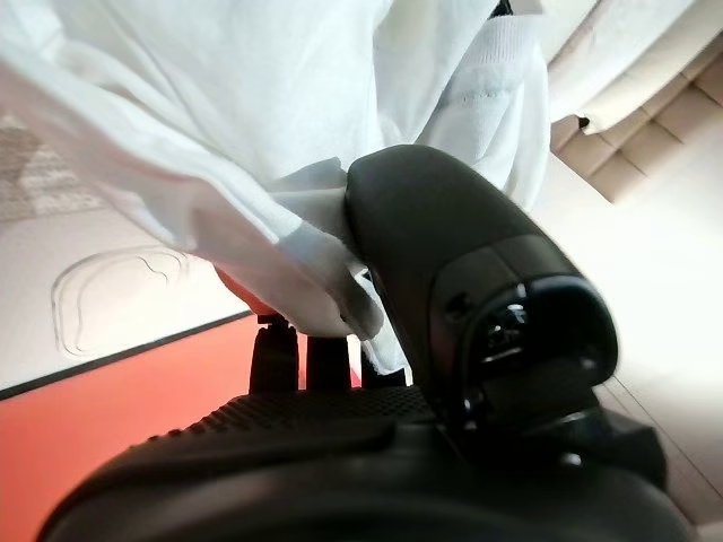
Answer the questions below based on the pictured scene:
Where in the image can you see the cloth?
(227, 148)

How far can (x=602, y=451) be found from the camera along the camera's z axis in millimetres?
47

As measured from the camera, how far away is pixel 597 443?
0.047m
